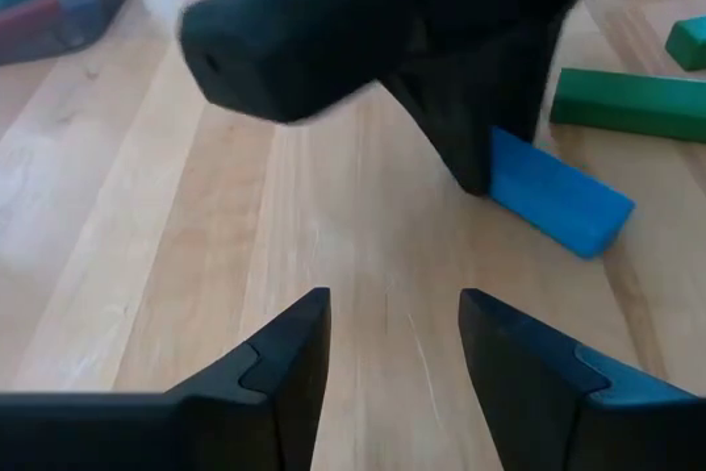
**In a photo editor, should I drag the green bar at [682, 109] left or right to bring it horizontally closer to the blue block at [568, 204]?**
Left

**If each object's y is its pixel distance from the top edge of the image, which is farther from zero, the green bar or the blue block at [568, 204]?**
The blue block

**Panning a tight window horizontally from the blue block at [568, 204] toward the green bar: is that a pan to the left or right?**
Right

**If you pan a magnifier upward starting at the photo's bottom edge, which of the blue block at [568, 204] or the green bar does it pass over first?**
The blue block

